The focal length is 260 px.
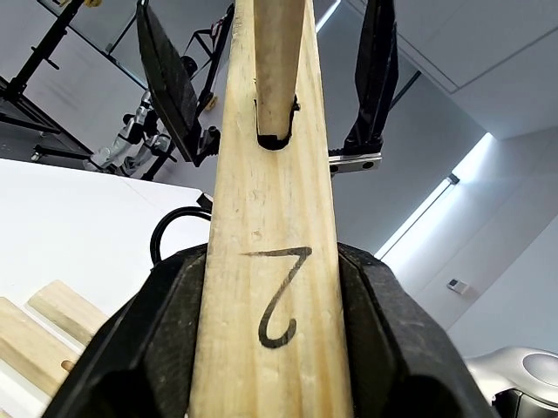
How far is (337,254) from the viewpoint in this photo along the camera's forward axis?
0.272ft

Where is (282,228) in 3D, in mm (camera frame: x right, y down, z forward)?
(1, 0, 86)

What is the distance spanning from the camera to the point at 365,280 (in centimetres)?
6.7

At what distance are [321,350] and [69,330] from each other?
0.342 meters

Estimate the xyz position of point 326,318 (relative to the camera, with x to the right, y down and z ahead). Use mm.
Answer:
(13, 25, 73)

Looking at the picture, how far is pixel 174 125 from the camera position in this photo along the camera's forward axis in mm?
117

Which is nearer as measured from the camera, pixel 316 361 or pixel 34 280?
pixel 316 361

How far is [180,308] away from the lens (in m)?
0.065

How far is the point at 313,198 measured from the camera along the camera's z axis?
9.1 centimetres

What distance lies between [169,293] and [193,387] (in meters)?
0.025

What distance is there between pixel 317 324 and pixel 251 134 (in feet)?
0.236

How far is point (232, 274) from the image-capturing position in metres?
0.078

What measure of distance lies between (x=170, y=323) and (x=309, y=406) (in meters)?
0.039

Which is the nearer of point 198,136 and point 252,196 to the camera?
point 252,196

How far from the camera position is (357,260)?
7.6 cm

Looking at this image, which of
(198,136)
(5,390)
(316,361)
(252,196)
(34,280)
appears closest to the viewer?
(316,361)

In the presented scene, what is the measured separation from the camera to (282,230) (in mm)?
85

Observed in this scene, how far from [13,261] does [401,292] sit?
44.3cm

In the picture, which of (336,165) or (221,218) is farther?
(336,165)

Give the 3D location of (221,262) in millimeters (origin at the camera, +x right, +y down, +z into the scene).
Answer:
(-17, 10, 80)

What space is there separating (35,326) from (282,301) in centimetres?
31.3

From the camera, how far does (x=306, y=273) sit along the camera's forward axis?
0.079 meters

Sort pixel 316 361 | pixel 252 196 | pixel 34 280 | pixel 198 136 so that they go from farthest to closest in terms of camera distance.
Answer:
pixel 34 280 → pixel 198 136 → pixel 252 196 → pixel 316 361
